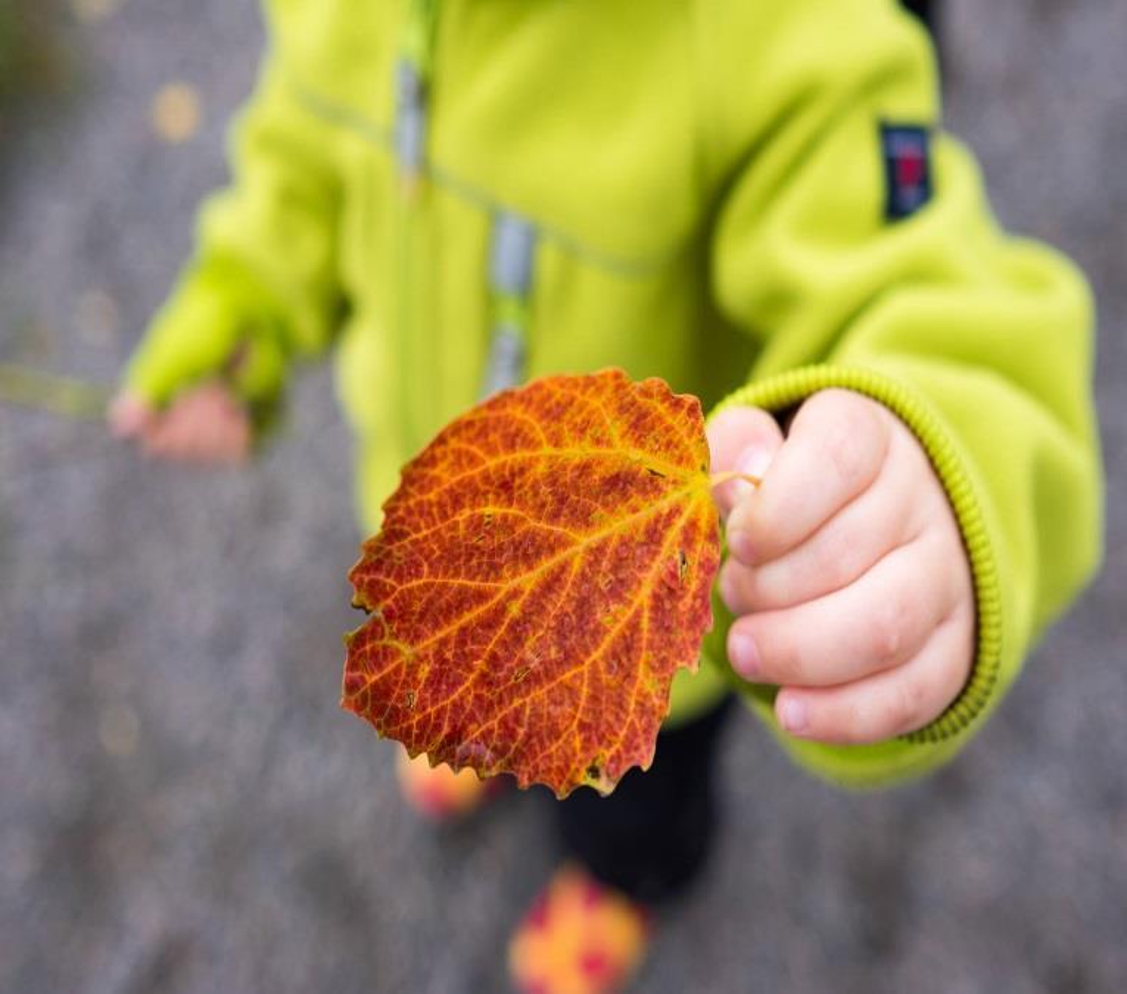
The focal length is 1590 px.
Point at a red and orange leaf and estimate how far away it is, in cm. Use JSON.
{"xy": [539, 582], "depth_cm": 23.2}
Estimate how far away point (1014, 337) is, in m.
0.320
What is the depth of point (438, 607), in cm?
23.2
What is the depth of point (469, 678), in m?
0.231
